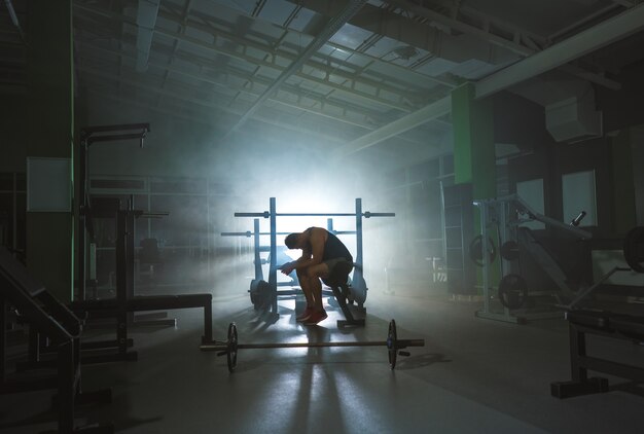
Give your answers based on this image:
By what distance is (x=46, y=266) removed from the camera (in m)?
4.02

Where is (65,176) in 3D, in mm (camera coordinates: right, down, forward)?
(-2266, -359, 4105)

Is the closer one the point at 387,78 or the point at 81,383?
the point at 81,383

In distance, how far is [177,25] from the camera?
7047mm

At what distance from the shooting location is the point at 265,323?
4.79 meters

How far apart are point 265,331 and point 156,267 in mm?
6926

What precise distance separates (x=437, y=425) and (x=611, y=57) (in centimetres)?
593

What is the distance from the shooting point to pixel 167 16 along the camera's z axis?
6547mm

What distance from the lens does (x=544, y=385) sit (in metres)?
2.50

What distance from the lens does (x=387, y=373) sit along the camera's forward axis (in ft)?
9.09

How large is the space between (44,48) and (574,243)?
22.5ft

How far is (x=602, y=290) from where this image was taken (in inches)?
264

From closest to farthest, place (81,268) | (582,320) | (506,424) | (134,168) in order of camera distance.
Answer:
(506,424), (582,320), (81,268), (134,168)

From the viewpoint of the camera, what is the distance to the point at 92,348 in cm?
346

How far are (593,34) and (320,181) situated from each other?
7.83 meters

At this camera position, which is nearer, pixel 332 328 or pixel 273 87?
pixel 332 328

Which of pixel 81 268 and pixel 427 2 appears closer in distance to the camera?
pixel 81 268

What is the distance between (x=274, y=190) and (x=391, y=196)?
2.92 m

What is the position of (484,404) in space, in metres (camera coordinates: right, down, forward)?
(0.77, 0.89, 2.20)

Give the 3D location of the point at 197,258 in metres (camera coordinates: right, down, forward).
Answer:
(-2.95, 0.98, 10.97)

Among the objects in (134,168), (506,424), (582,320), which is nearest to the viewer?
(506,424)

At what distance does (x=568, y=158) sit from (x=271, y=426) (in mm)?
6727

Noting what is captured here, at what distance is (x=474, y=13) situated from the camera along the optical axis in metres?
5.19
